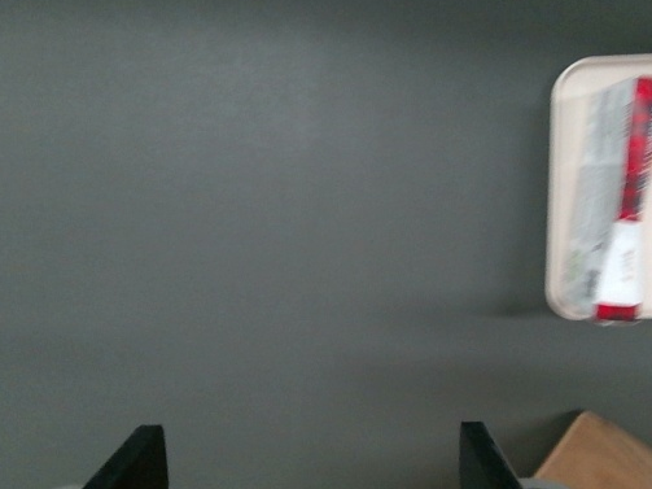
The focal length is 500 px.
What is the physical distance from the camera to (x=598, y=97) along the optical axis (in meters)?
0.491

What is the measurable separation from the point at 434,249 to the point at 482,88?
17.2 cm

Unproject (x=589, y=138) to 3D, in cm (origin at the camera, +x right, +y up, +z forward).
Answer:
(26.8, 10.8, 50.5)

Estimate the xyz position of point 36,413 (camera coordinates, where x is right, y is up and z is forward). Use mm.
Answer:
(-352, -206, 615)

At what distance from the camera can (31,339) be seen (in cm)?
60.2

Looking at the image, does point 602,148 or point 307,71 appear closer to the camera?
point 602,148

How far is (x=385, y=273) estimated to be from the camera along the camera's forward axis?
0.548 m

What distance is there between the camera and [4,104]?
56.7 cm

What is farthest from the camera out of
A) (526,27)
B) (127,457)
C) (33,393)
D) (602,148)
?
(33,393)

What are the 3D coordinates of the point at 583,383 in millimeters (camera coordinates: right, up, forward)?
(287, -155, 540)

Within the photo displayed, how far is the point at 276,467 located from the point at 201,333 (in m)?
0.185

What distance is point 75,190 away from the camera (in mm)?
572

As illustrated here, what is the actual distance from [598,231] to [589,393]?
0.666 feet

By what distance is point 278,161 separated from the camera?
0.545 metres

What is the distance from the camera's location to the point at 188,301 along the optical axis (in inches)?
22.68

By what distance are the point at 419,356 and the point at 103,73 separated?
460mm

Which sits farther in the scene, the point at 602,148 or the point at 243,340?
the point at 243,340

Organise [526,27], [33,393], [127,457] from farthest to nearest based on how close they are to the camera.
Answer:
[33,393] → [526,27] → [127,457]

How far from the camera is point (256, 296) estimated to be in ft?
1.861

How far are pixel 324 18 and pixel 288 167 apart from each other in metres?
0.154

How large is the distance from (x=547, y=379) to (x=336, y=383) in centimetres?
23.7

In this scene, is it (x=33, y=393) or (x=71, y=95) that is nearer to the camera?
(x=71, y=95)

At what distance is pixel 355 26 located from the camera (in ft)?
1.701
